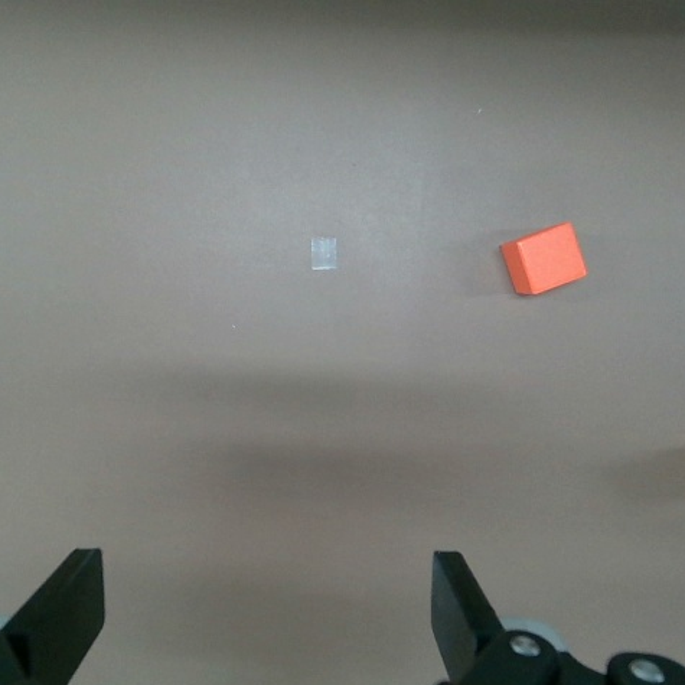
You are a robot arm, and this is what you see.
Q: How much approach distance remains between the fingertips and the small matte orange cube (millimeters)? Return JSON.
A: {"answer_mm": 329}
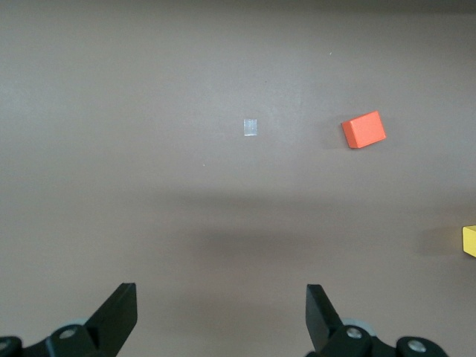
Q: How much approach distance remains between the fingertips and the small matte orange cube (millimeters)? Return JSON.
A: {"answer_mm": 330}
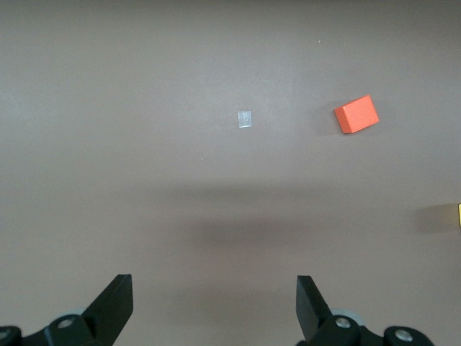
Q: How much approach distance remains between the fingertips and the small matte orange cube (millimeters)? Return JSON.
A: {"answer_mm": 324}
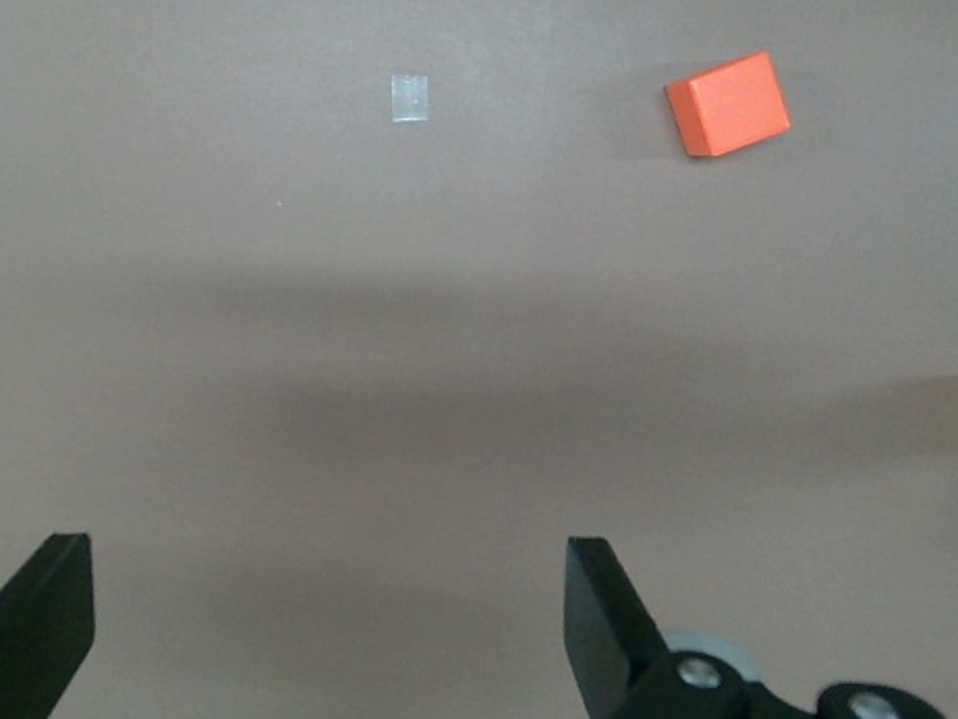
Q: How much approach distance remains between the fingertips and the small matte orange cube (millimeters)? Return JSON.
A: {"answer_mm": 327}
